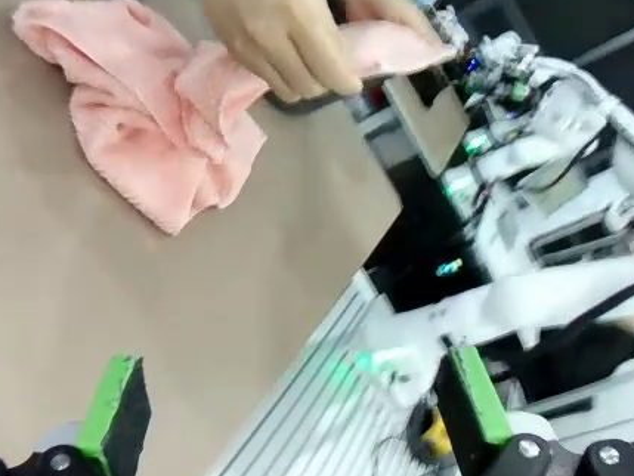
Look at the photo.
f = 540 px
The estimated depth of pixel (x=407, y=343) from the camera is 108 centimetres.
The estimated depth of pixel (x=367, y=179) from the camera is 112 centimetres.
Along the camera's viewing axis, pixel (x=107, y=423) is 12 centimetres out.
Between pixel (x=182, y=252) and pixel (x=452, y=463), the nearer to the camera turns out to be pixel (x=182, y=252).
Pixel (x=198, y=299) has a depth from the camera of 60 centimetres.
Pixel (x=181, y=188) appears at a camera distance of 60 centimetres.
A string stretched from pixel (x=407, y=343) to pixel (x=452, y=463) would measure 36 centimetres.
